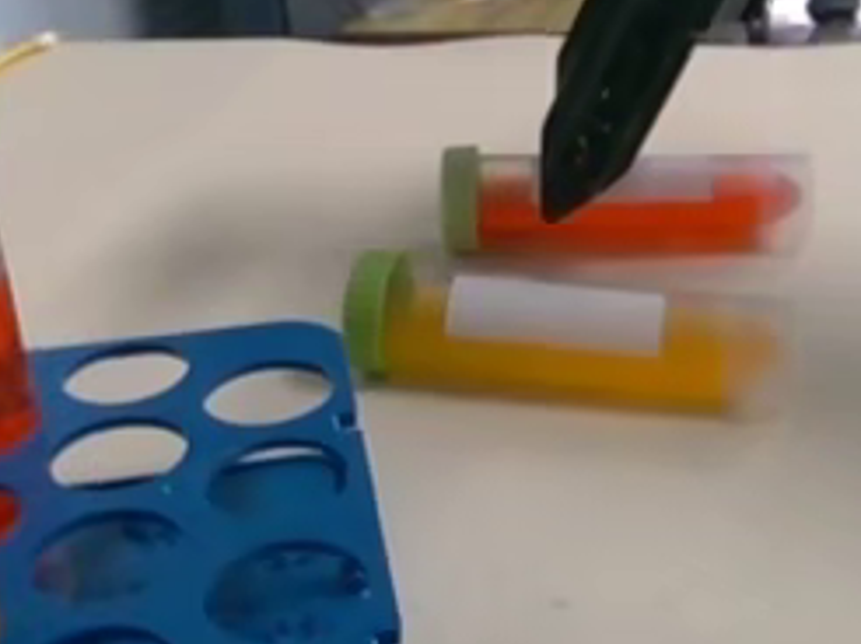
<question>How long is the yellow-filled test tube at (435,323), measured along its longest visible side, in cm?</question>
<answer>Approximately 11.3cm.</answer>
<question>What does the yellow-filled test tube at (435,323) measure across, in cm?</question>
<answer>Approximately 3.0cm.</answer>
